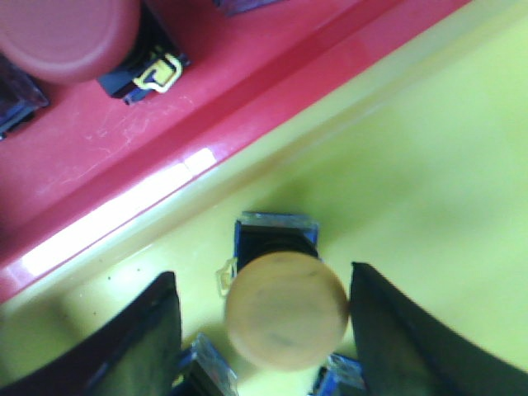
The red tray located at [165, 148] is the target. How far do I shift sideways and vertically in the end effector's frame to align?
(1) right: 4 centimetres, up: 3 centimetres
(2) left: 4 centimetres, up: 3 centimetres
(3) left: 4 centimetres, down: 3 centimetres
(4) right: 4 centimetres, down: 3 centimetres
2
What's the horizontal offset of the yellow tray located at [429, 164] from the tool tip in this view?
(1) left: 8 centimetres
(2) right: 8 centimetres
2
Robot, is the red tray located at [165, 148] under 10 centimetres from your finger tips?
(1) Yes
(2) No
1
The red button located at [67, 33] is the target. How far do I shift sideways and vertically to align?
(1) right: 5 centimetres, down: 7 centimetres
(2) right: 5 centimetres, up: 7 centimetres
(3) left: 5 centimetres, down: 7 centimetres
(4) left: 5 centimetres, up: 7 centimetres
4
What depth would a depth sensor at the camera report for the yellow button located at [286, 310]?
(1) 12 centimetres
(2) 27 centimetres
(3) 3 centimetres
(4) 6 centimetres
1
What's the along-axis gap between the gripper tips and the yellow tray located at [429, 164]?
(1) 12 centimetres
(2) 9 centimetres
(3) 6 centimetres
2
